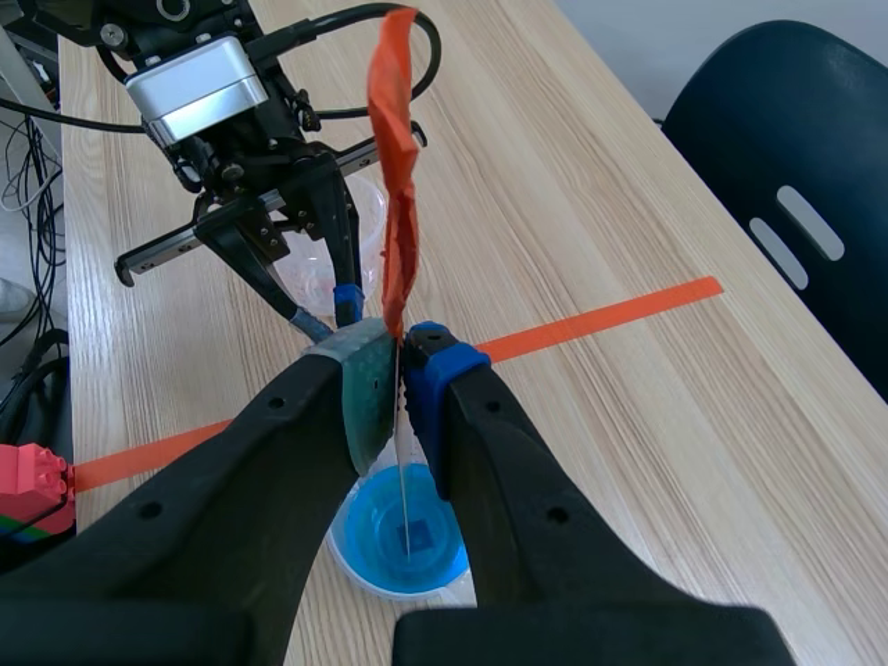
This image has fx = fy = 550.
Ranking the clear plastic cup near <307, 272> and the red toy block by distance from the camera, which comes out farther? The clear plastic cup.
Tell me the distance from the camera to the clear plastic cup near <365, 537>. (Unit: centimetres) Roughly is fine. 35 cm.
